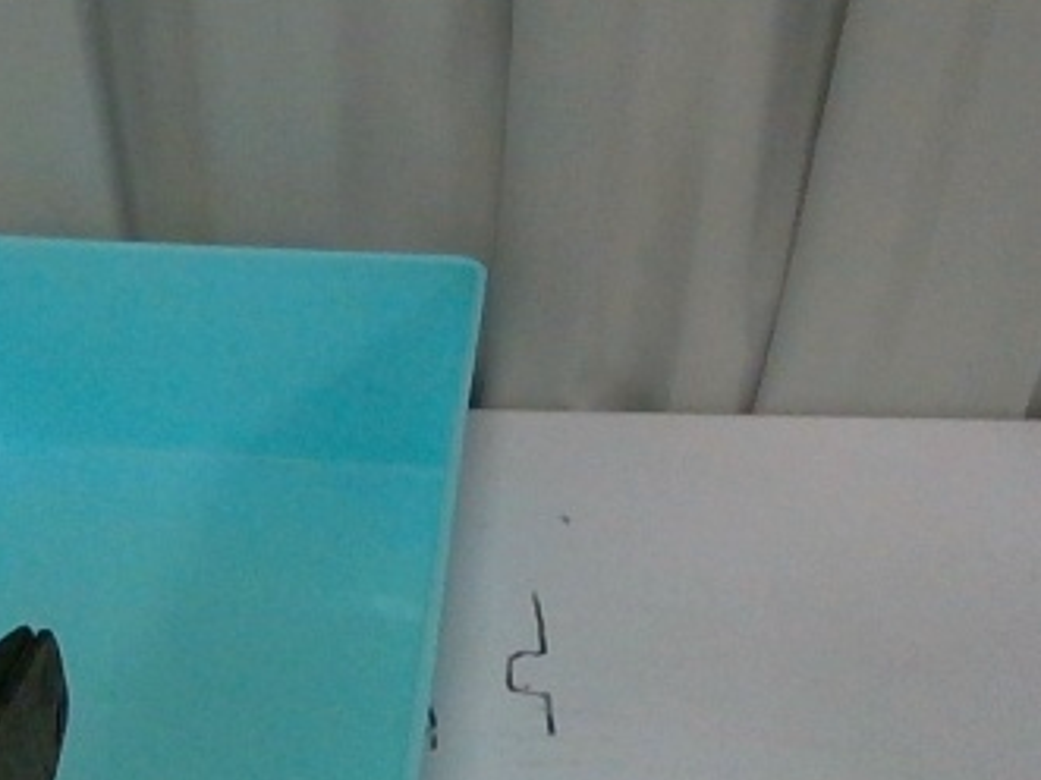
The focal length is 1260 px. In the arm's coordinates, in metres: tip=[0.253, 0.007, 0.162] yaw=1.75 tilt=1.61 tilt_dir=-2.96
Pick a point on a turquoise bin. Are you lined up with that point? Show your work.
Turquoise bin: pixel (64, 605)
Where the gripper would land, going straight down: below the picture
Error right in the picture ≈ -0.143 m
Error up in the picture ≈ 0.299 m
Picture right, in the arm's axes = (cos(yaw), sin(yaw)) = (cos(1.75), sin(1.75)) = (-0.178, 0.984)
Picture up, in the arm's axes = (-sin(yaw), cos(yaw)) = (-0.984, -0.178)
Move = error right * picture right + error up * picture up = -0.143 * (-0.178, 0.984) + 0.299 * (-0.984, -0.178) = (-0.269, -0.194) m
Goal = tip + move = (0.253, 0.007) + (-0.269, -0.194) = (-0.016, -0.187) m
Length of the move = sqrt((-0.269)^2 + (-0.194)^2) = 0.332 m
Lined up (within 0.02 m)? 0.332 >= 0.02, so no
